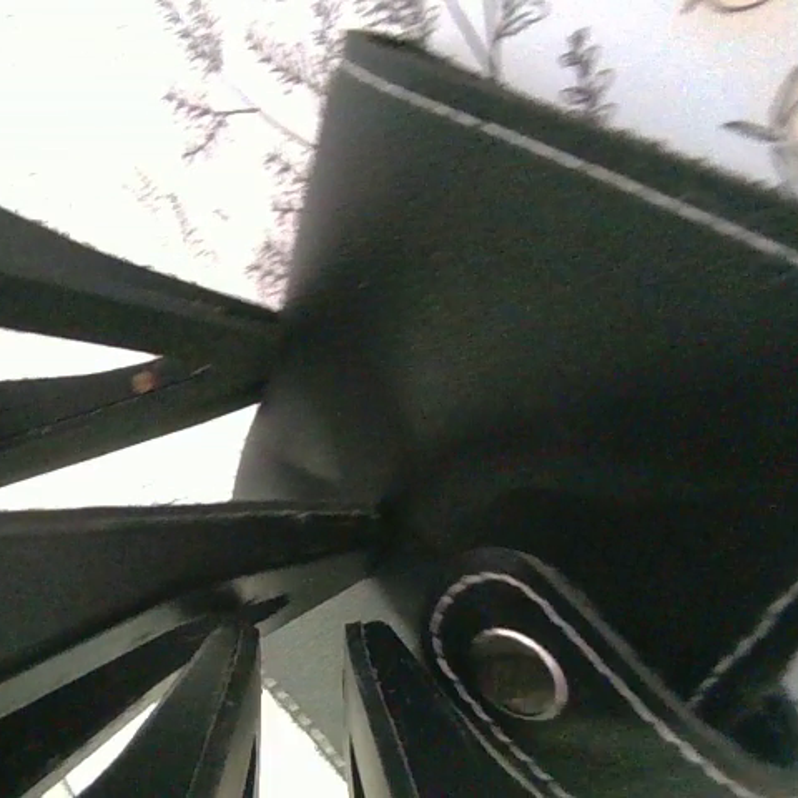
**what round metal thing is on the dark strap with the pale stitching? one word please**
snap

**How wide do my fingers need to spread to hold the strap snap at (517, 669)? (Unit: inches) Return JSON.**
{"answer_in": 0.4}

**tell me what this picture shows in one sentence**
a close-up of a dark, leather-like item with pale stitching and a strap with a round metal snap, with black gripper fingers at the left and bottom and a white surface with a printed plant pattern behind it.

